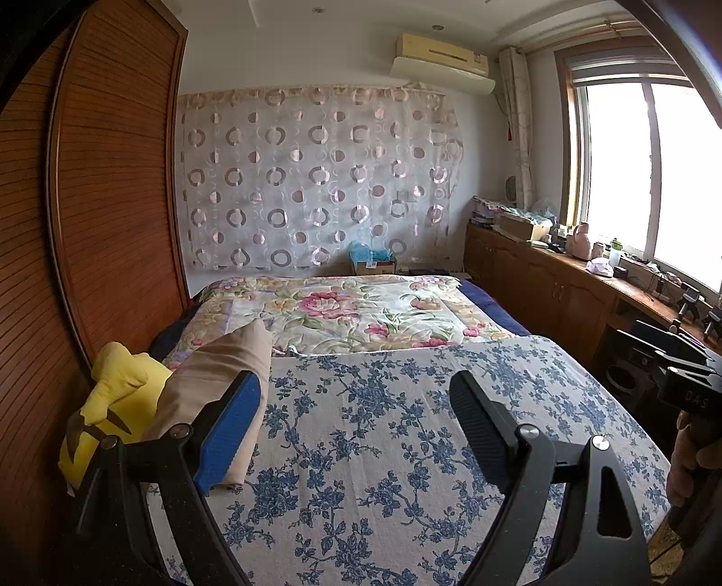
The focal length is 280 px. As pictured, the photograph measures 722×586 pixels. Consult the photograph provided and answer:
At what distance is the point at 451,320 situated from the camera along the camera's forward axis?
3.669 feet

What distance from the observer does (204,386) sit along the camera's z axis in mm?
305

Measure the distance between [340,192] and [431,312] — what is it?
1202 millimetres

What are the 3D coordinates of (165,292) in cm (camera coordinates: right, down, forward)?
(-75.5, -4.2, 93.7)

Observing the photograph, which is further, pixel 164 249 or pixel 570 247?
pixel 570 247

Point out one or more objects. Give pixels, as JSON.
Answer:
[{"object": "folded beige garment", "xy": [217, 388]}]

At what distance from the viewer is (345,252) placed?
2.103 m

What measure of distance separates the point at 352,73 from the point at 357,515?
228.8 centimetres

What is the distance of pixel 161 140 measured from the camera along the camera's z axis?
0.761 meters

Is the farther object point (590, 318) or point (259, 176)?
point (259, 176)

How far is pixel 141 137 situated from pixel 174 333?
2.388ft

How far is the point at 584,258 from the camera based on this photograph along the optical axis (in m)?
1.248

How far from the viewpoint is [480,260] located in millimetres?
2025

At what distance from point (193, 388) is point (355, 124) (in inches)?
78.21

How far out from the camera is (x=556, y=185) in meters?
1.497

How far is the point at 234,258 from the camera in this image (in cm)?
195.6

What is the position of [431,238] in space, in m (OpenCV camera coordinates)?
(0.619, -0.520, 2.139)

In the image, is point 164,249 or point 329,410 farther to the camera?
point 164,249
